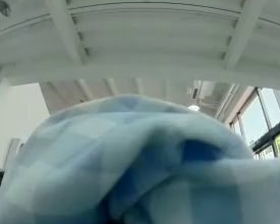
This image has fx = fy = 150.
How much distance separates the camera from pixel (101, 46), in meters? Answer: Its depth is about 2.065 m.
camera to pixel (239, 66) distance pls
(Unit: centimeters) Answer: Maybe 175.9 cm.
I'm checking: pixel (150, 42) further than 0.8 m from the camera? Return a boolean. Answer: true
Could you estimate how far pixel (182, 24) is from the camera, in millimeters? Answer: 1634 mm, roughly.
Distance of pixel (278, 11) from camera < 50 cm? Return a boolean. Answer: false
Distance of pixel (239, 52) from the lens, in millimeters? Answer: That's 1525 mm.
